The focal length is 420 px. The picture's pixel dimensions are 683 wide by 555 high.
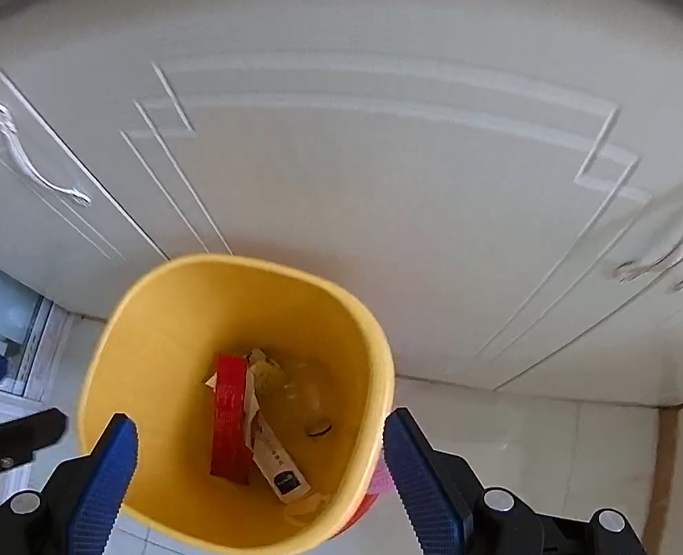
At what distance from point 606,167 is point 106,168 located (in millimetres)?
311

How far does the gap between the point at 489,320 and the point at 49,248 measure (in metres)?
0.506

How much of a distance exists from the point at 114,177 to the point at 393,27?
0.747 ft

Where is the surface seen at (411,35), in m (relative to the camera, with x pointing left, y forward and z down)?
(-0.030, 0.141, -0.091)

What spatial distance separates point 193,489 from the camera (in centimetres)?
36.5

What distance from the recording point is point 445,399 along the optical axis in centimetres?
72.1

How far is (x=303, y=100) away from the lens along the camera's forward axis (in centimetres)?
18.6

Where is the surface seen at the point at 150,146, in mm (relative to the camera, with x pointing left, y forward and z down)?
(114, 233, -83)

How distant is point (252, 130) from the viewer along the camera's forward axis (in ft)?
0.692

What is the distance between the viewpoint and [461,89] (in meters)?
0.161

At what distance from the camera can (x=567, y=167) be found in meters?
0.187

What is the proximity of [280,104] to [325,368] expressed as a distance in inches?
12.05

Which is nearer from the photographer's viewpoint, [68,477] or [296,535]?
[68,477]

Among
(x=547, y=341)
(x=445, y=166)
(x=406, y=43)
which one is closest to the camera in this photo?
(x=406, y=43)

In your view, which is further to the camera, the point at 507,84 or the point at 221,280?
the point at 221,280

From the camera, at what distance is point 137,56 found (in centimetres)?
16.3

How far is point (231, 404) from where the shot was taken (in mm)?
441

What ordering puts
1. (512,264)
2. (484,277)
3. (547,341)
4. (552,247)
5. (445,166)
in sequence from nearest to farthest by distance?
(445,166)
(552,247)
(512,264)
(484,277)
(547,341)

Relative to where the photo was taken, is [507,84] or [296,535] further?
[296,535]

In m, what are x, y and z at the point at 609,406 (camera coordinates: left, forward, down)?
(-0.547, 0.691, 0.235)

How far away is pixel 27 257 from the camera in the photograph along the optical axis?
47.6 cm

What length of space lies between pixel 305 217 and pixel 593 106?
0.198 meters

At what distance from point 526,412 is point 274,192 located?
65.6 cm
